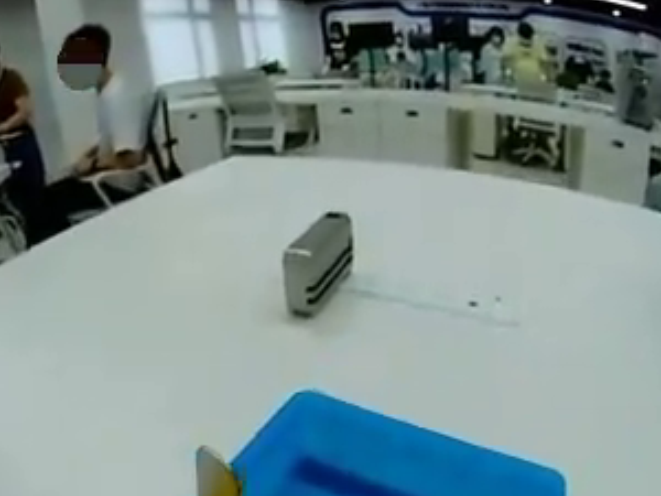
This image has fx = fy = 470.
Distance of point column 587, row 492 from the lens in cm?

Point column 587, row 492 sits about 24.4 cm away.

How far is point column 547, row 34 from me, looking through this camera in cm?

It's roughly 412.5 cm from the lens.

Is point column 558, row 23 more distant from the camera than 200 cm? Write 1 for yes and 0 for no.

1

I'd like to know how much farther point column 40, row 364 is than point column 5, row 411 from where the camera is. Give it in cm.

6.3 cm more distance.

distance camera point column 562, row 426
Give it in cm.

Looks like 30.1 cm.

